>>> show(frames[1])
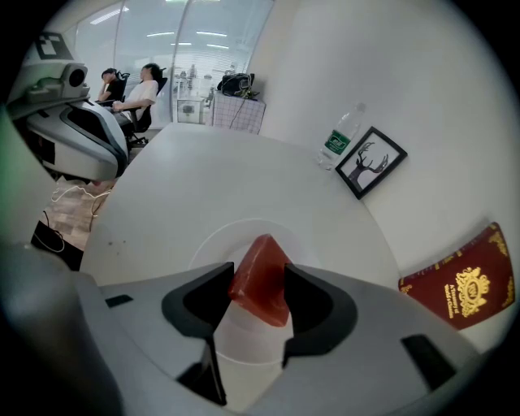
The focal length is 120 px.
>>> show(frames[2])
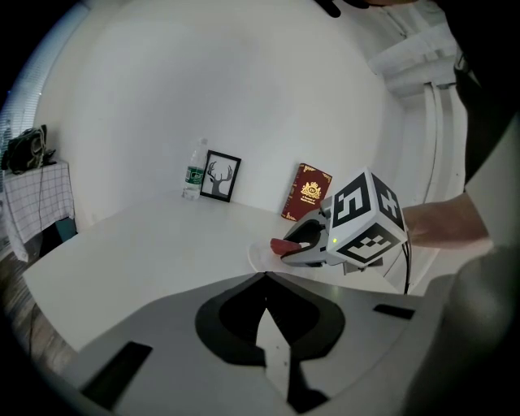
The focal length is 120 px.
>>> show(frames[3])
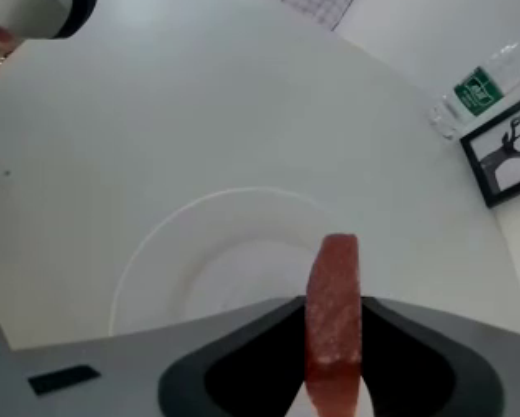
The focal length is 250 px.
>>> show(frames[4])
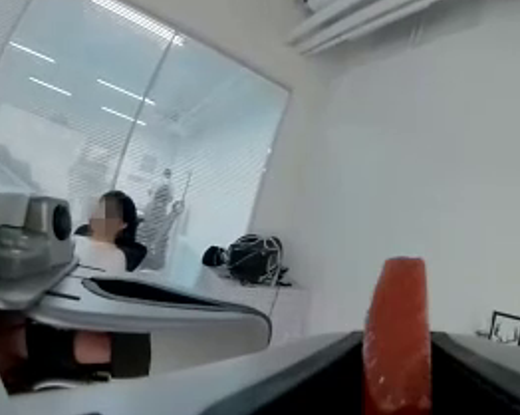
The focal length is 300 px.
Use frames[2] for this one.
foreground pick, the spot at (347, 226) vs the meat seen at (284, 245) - The spot at (347, 226).
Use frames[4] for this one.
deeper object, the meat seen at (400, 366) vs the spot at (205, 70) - The spot at (205, 70).
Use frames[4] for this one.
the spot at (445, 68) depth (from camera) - 1444 millimetres.
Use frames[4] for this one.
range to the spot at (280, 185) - 2729 millimetres.
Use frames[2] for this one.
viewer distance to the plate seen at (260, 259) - 237 millimetres.
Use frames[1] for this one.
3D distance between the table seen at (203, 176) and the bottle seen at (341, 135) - 368 millimetres.
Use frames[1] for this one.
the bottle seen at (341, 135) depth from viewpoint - 283 millimetres.
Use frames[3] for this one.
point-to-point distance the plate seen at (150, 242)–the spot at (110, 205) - 36 millimetres.
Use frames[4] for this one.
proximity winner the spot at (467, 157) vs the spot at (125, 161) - The spot at (467, 157).
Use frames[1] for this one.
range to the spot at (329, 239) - 188 millimetres.
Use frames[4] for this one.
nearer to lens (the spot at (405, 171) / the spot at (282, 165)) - The spot at (405, 171).
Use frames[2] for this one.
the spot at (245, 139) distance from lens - 488 millimetres.
